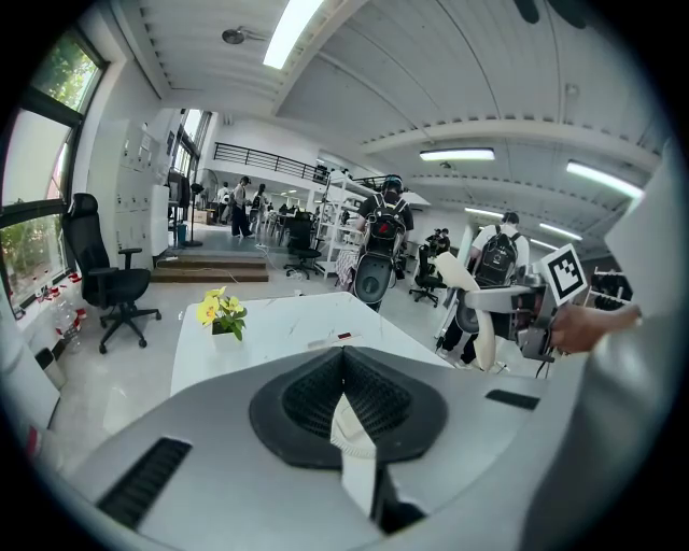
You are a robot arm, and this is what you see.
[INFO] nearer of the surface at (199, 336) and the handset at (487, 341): handset at (487, 341)
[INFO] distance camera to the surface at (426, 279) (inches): 116.0
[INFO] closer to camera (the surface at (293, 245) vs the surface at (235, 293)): surface at (235, 293)
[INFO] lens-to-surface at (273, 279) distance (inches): 101.1
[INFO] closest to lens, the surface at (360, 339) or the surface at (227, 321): surface at (227, 321)
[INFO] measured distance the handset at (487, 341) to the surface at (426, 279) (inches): 122.3
